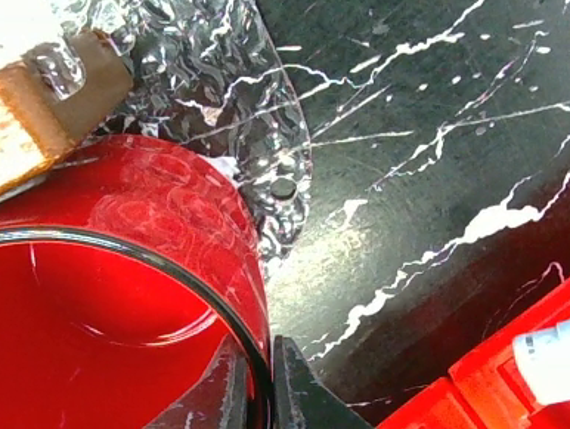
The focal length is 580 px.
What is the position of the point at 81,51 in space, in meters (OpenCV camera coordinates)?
(-0.049, -0.039, 0.141)

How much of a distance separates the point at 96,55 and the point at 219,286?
7.3cm

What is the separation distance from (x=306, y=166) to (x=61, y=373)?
0.102 meters

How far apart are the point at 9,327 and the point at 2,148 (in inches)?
3.03

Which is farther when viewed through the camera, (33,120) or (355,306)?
(355,306)

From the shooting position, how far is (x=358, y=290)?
8.60 inches

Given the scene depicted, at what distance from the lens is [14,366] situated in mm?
157

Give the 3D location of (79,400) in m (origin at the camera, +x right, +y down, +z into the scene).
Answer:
(-0.061, 0.055, 0.165)

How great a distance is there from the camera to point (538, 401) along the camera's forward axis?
0.181 metres

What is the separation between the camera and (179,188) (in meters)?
0.145

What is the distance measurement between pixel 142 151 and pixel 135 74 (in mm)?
32

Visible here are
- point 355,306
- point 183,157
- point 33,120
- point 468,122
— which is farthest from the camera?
point 355,306

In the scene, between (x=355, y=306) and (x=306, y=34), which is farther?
(x=355, y=306)

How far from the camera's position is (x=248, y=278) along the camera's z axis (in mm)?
133

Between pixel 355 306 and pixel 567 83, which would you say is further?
pixel 355 306

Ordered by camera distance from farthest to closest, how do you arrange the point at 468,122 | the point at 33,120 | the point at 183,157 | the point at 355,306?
the point at 355,306, the point at 468,122, the point at 183,157, the point at 33,120

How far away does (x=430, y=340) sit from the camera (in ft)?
0.753

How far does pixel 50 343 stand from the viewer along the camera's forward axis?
17.4 centimetres

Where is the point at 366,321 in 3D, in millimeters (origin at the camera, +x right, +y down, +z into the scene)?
(32, 42, 224)

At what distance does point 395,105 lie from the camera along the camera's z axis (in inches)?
7.60

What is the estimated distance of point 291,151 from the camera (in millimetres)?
195

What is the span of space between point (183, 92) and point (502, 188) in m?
0.114
